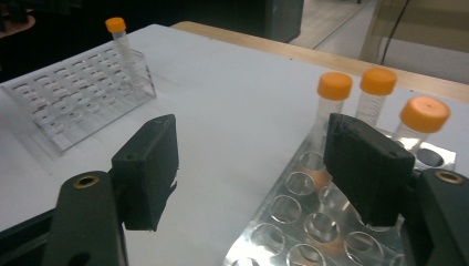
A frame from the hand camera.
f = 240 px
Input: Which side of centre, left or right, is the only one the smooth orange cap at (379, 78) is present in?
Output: Right
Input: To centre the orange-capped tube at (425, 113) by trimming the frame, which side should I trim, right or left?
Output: Left
